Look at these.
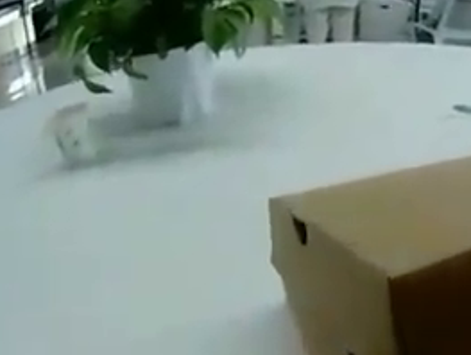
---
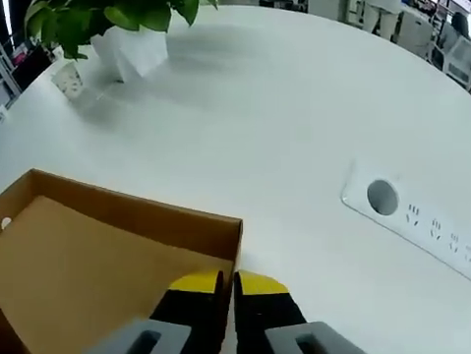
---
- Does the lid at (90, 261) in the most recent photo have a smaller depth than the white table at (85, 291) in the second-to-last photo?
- yes
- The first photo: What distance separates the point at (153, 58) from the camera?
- 548 millimeters
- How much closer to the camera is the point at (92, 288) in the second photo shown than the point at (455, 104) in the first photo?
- 435 millimeters
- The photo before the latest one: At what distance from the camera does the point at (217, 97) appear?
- 719 millimeters
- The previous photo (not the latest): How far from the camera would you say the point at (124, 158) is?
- 553 millimeters
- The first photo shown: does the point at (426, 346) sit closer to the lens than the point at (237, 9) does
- yes
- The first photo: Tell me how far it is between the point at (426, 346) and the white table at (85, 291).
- 312 millimeters
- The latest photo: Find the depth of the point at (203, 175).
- 216 millimeters
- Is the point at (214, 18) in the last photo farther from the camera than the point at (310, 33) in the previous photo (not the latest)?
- no
